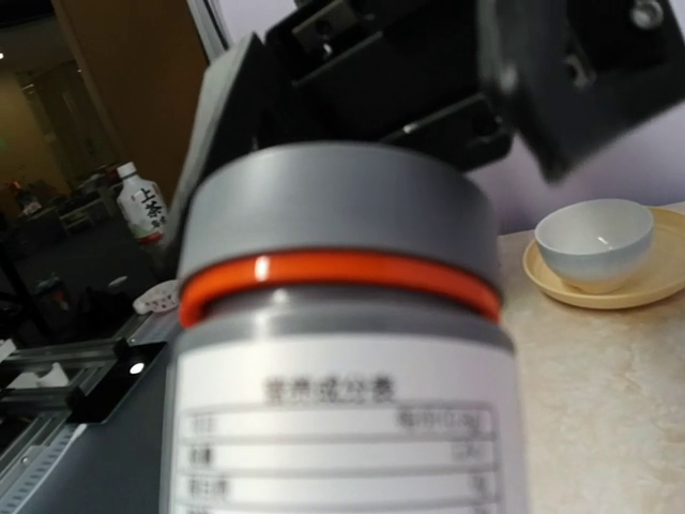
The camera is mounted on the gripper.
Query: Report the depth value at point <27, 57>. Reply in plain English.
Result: Judging by eye, point <27, 57> is 3694 mm from the camera.
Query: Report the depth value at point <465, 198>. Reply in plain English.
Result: Judging by eye, point <465, 198> is 70 mm from the camera.
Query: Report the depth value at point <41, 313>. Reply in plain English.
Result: Judging by eye, point <41, 313> is 2887 mm from the camera.
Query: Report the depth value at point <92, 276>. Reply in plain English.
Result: Judging by eye, point <92, 276> is 3710 mm from the camera.
